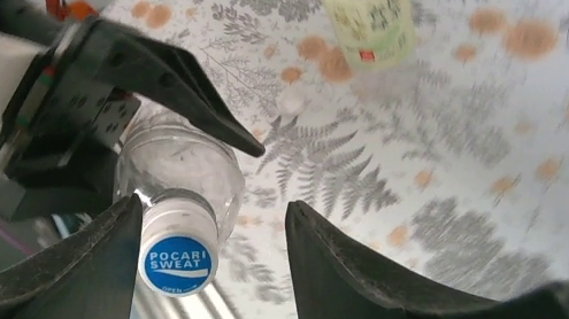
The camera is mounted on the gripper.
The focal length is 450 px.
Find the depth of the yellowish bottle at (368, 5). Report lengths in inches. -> 12.4 in
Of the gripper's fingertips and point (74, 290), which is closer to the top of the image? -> the gripper's fingertips
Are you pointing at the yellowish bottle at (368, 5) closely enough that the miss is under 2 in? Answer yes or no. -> no
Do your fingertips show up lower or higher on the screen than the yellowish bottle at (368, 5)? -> lower
